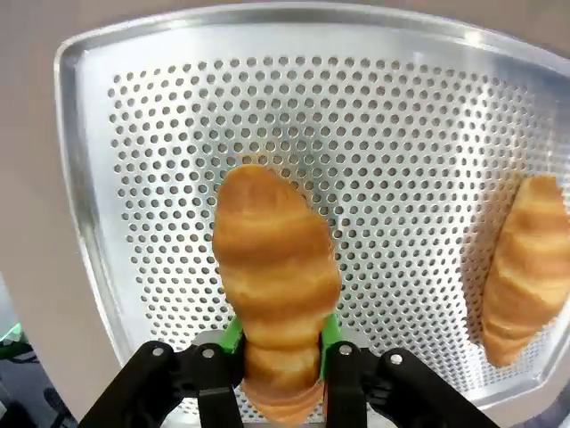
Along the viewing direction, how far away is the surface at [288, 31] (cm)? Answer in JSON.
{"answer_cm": 13.7}

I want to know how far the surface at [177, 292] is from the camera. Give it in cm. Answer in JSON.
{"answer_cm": 18.8}

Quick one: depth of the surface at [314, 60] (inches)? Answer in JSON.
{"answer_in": 5.7}

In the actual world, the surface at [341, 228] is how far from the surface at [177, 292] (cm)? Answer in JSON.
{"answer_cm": 10.6}

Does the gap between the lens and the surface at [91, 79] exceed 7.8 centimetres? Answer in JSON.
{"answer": true}

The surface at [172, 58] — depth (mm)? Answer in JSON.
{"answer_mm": 140}

